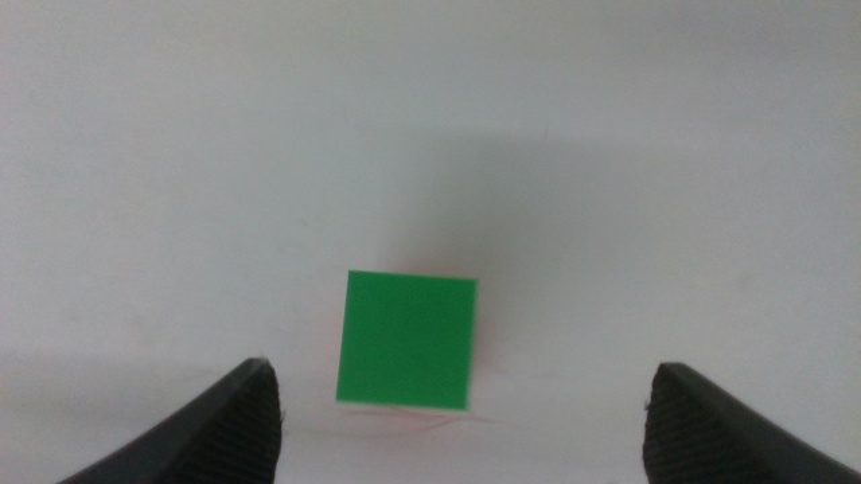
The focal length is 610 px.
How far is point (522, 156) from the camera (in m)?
0.35
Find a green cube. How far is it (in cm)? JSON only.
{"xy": [406, 338], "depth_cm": 23.8}
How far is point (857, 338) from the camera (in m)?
0.33
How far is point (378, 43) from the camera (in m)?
0.36
